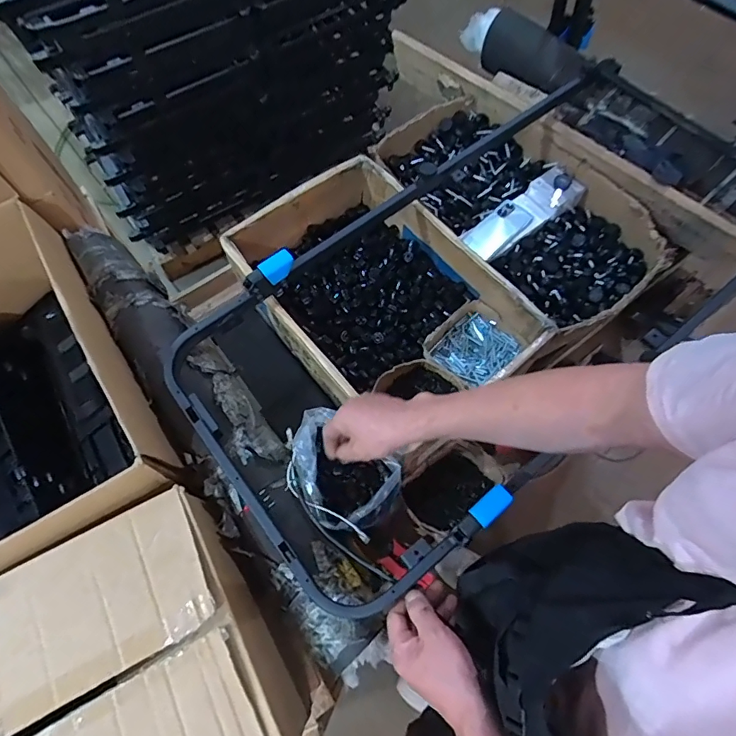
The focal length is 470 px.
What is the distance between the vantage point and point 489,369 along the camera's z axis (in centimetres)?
86.4

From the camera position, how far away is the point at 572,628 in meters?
0.358

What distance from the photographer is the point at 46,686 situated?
524mm

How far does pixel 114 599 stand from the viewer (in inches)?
22.08

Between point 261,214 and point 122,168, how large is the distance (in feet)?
2.710

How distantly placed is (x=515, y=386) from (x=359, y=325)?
0.424 meters

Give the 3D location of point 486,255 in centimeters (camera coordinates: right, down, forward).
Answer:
(26.5, -25.3, 105.6)

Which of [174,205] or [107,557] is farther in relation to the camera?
[174,205]

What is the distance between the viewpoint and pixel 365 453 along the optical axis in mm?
591

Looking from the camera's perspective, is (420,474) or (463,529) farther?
(420,474)

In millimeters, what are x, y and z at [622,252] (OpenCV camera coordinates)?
(505, -230, 939)

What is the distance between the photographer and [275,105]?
4.964 ft

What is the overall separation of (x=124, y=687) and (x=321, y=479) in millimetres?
335

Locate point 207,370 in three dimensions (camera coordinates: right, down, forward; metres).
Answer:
(-0.252, 0.004, 0.731)

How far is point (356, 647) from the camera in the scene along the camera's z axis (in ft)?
1.907

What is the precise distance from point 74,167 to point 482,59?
1.837 m

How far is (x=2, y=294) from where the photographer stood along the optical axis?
0.902m

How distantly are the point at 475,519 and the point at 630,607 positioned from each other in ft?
0.862

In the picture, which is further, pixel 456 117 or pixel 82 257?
pixel 456 117

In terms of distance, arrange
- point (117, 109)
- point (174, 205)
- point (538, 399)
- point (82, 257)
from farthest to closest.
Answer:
point (174, 205)
point (117, 109)
point (82, 257)
point (538, 399)

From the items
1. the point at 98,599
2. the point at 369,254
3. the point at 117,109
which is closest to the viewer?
the point at 98,599

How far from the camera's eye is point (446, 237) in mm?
860

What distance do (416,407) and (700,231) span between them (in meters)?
0.704
